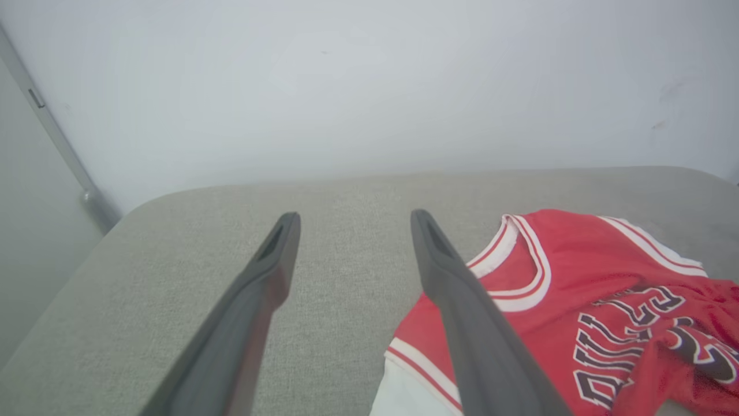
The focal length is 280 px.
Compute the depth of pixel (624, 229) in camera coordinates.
I'd say 32.3 centimeters.
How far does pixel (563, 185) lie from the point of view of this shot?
Around 45.1 centimeters.
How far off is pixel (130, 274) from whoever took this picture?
That's 29.5 centimeters.
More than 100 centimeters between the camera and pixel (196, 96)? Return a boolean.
False
